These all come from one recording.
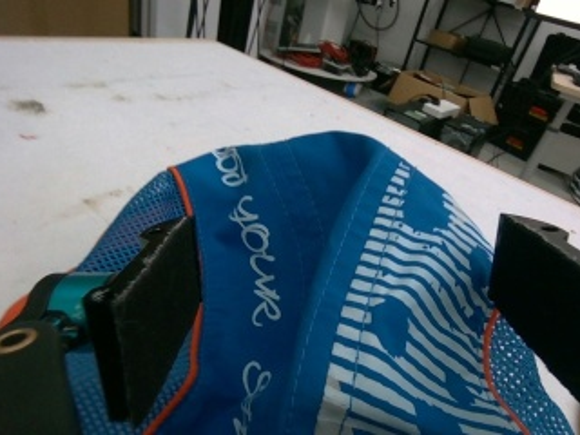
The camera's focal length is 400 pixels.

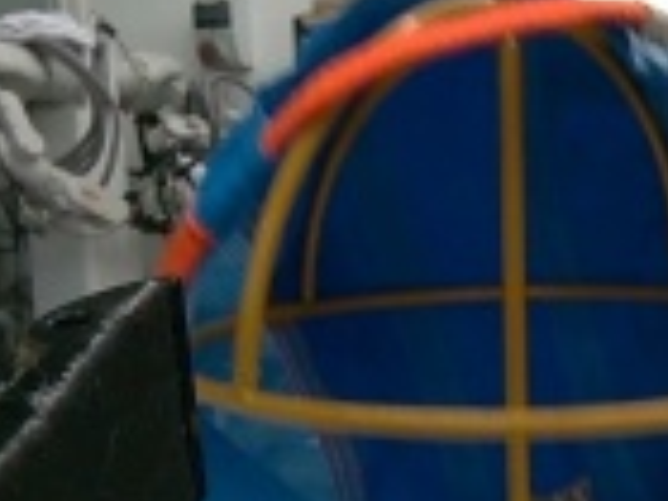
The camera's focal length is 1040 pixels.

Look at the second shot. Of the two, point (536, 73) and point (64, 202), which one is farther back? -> point (64, 202)
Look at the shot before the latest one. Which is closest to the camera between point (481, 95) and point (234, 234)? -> point (234, 234)
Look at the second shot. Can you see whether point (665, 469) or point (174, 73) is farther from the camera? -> point (174, 73)
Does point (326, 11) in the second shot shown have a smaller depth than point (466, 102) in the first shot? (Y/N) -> N
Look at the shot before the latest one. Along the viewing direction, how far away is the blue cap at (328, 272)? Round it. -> 3 in
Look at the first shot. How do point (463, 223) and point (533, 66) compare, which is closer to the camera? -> point (463, 223)
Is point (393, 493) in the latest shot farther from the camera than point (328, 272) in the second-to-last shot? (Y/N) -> Y
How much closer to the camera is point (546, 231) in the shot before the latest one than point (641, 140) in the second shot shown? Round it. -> 8 in
